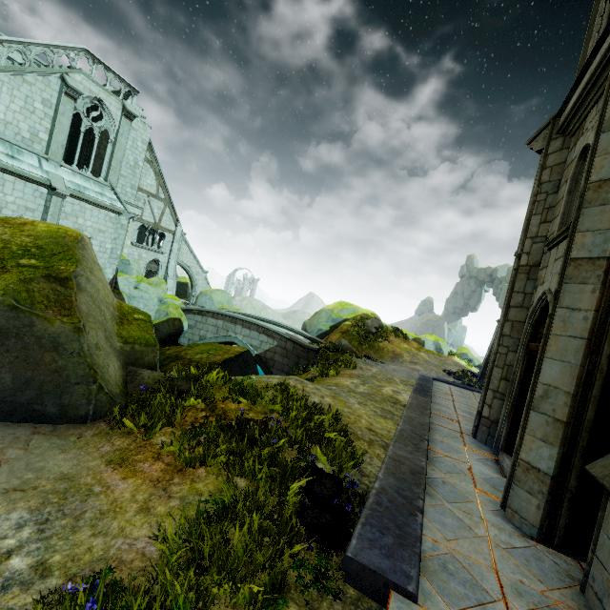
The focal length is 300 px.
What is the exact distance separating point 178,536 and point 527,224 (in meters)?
9.91

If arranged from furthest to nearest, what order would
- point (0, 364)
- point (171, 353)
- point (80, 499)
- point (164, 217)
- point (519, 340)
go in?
point (164, 217)
point (171, 353)
point (519, 340)
point (0, 364)
point (80, 499)

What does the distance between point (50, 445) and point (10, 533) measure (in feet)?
5.41

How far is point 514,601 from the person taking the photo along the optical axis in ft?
10.3

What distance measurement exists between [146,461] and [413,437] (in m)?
5.43

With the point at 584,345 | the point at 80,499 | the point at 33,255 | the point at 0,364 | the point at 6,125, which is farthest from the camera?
the point at 6,125

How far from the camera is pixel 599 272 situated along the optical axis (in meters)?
4.39

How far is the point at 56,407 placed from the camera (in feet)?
16.8

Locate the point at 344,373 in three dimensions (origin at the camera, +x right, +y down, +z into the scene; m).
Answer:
(1.85, 3.18, 14.23)

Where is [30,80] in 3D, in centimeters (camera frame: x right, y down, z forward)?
(-1382, -1132, 1538)

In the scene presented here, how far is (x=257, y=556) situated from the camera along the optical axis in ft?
10.2

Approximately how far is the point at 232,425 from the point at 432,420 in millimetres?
6419

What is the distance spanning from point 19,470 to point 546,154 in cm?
1251

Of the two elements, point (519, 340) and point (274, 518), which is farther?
point (519, 340)

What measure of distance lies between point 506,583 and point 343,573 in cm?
182

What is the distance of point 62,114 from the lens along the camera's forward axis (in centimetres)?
1648

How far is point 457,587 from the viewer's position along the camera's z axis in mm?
3160

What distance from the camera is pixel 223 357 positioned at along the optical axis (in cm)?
968

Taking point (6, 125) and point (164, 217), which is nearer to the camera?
point (6, 125)

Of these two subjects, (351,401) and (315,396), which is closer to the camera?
(315,396)

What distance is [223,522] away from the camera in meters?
3.24

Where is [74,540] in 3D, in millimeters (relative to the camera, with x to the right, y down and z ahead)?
(-2329, 2387, 3086)

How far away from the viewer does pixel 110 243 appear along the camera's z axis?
64.5 feet
